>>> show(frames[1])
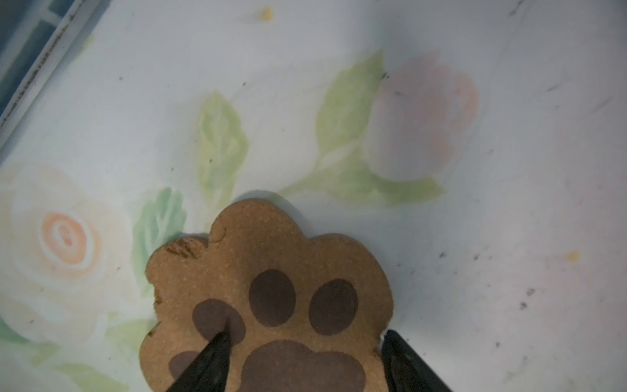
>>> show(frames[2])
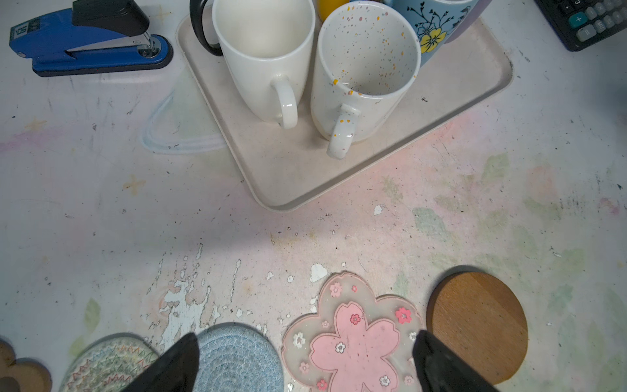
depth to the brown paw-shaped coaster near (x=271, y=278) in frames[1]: 9.6 centimeters
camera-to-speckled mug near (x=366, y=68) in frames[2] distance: 23.6 centimeters
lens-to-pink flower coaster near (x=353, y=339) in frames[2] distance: 24.2 centimeters
